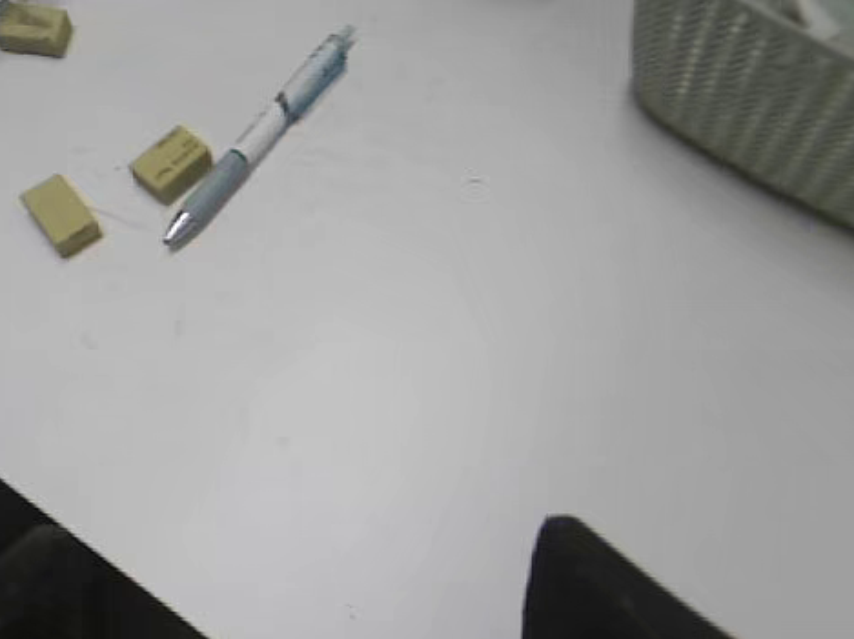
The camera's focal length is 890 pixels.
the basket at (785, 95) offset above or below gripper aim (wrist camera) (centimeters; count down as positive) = -4
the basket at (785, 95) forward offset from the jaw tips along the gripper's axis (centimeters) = 25
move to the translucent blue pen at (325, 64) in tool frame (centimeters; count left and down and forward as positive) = (-1, -4, +35)
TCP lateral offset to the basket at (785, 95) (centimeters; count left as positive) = -18
